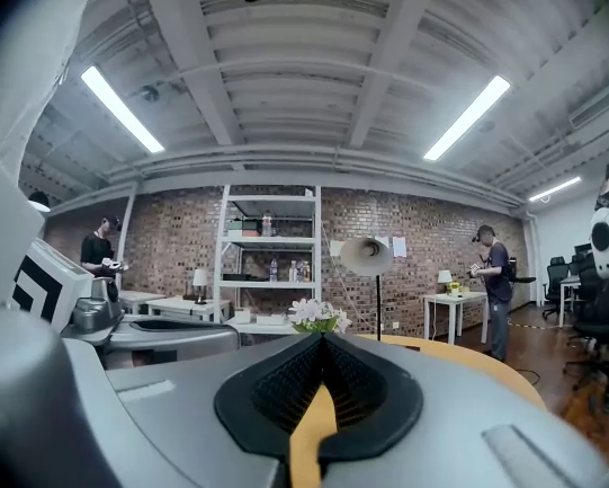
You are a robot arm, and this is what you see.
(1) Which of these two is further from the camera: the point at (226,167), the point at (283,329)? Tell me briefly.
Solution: Looks like the point at (226,167).
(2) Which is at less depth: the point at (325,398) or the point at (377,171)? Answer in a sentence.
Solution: It looks like the point at (325,398) is nearer.
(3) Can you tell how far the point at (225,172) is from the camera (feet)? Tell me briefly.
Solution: 7.8 feet.
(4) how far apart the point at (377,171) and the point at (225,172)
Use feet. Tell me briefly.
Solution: Straight line: 7.2 feet.
